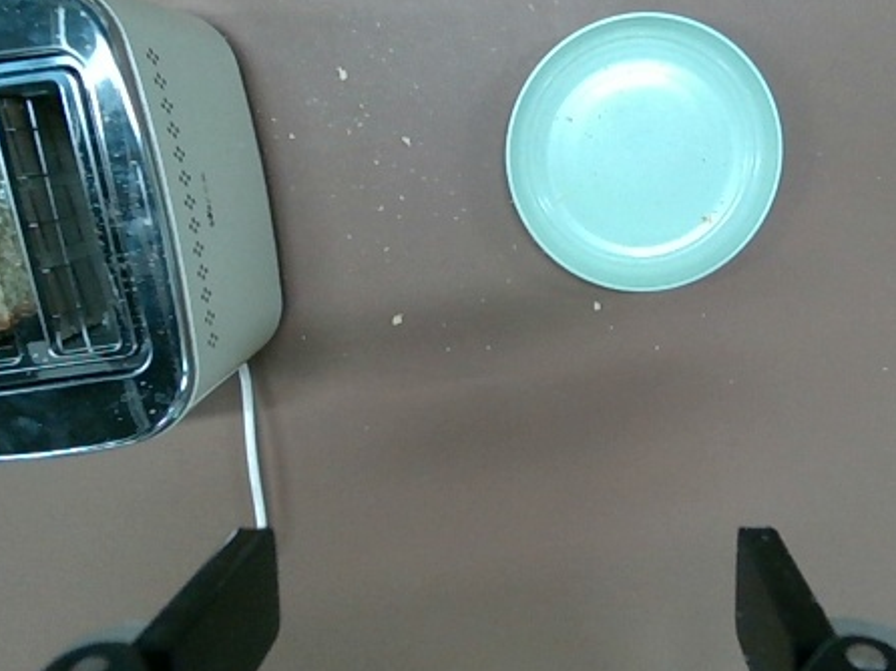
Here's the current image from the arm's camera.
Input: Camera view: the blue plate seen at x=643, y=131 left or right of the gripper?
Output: right
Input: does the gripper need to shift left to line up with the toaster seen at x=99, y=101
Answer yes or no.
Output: yes
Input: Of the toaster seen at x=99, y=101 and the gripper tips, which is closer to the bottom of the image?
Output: the gripper tips
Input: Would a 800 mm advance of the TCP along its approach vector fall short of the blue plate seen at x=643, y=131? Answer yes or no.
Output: no
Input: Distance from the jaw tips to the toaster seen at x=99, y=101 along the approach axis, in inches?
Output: 9 in
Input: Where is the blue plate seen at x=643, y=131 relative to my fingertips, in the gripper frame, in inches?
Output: 3 in right / 4 in up / 16 in forward
